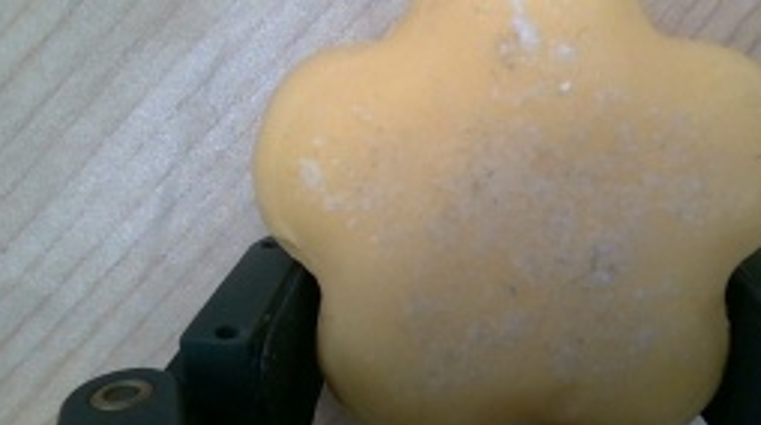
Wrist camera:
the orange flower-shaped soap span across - 5.9 cm
